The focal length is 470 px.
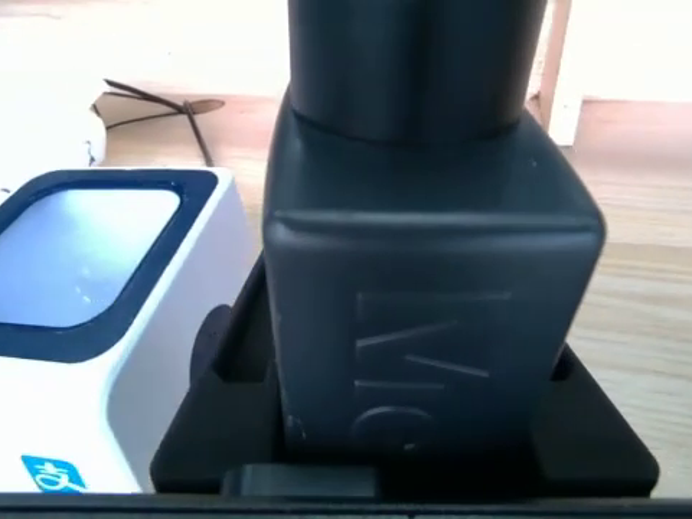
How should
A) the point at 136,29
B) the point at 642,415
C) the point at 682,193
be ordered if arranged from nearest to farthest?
1. the point at 642,415
2. the point at 682,193
3. the point at 136,29

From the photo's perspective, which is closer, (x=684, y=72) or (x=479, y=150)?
(x=479, y=150)

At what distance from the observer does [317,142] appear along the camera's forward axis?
61 millimetres

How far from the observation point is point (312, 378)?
0.064 meters

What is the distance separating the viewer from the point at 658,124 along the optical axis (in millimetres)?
340

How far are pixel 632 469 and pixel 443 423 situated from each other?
0.091ft

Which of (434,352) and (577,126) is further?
(577,126)

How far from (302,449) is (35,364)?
86 mm

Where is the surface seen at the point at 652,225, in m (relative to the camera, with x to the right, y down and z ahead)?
(0.159, -0.018, 0.246)

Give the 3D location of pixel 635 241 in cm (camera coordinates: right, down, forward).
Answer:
(14.5, -0.9, 23.8)

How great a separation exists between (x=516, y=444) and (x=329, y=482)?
30 mm

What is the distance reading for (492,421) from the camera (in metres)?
0.069

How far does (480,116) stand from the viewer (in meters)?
0.060

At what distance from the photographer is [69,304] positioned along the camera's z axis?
0.137 m

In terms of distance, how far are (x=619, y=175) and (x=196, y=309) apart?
26.5cm

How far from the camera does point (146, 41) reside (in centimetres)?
50.4

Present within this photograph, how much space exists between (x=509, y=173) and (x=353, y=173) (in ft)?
0.062

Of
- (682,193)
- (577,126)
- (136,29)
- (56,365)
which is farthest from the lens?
(136,29)

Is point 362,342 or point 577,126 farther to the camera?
point 577,126

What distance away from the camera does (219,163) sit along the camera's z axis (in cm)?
36.2

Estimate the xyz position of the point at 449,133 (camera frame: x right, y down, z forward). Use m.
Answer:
(0.013, -0.016, 0.060)

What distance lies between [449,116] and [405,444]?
48mm

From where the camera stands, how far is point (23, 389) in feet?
0.378
